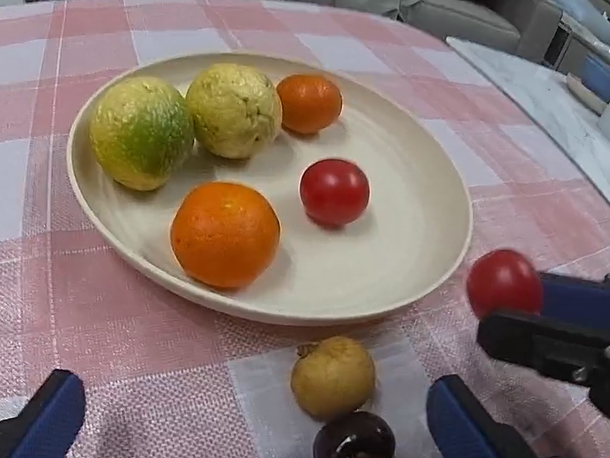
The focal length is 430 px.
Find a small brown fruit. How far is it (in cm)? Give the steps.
Position in the image: (332, 376)
Edges: (292, 393), (373, 360)
Size in pixels = sqrt((373 - 292)^2 + (393 - 360)^2) = 87 px
Physical size ≈ 2.8 cm
Distance = focal length * physical size / size in pixels = 430 * 2.8 / 87 = 13.8 cm
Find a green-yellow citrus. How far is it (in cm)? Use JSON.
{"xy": [142, 133], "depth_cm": 16.6}
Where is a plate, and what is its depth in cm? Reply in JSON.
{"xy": [436, 248], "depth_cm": 19.1}
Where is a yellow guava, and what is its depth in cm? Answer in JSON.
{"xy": [233, 111], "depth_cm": 18.7}
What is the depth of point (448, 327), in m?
0.179
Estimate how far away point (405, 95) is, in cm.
32.6
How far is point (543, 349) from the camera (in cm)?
11.0
